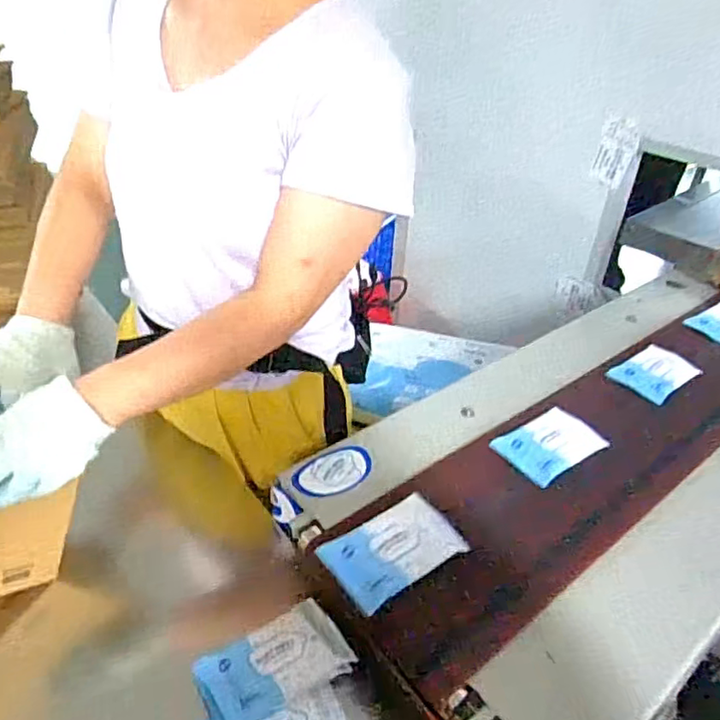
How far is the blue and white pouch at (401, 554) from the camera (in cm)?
60.3
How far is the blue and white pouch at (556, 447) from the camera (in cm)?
77.8
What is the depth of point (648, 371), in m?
0.953
